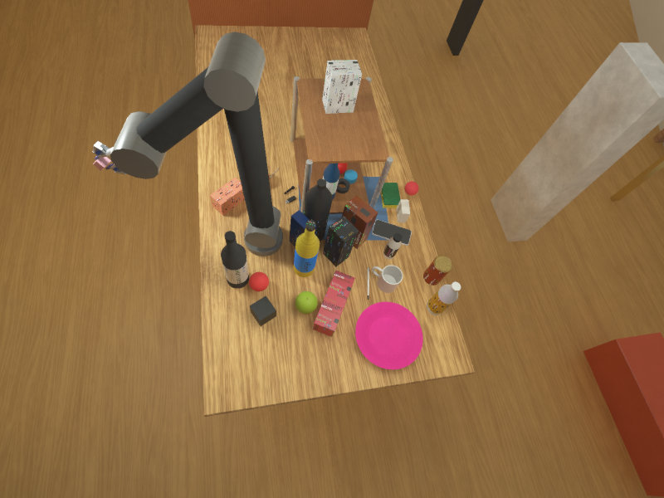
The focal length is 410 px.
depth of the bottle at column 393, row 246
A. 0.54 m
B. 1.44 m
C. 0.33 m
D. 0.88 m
B

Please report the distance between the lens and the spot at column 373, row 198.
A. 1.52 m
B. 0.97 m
A

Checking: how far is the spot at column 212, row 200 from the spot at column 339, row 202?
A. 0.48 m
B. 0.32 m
A

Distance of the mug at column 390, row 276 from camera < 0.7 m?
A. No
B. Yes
A

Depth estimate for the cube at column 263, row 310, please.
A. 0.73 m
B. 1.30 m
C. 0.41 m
B

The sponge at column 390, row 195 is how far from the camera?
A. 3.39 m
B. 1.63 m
B

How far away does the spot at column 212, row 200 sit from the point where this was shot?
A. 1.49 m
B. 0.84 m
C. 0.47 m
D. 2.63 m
A

